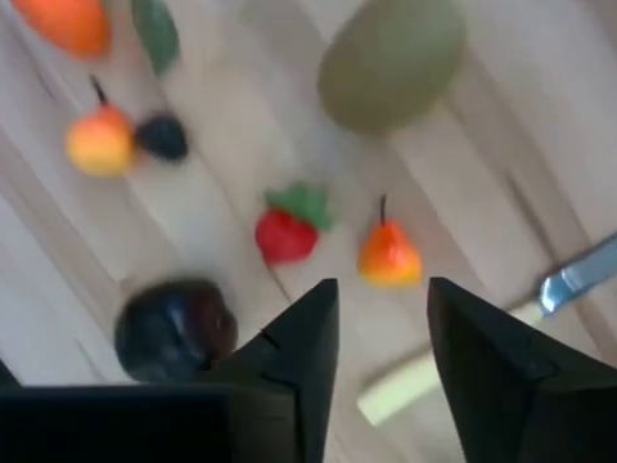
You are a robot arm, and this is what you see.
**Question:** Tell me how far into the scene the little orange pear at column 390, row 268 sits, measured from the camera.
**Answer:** That's 202 millimeters.

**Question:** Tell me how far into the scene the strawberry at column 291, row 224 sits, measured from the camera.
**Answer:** That's 205 millimeters.

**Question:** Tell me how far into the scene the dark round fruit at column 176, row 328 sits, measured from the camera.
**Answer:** That's 194 millimeters.

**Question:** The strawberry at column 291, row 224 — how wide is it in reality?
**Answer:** Looks like 36 millimeters.

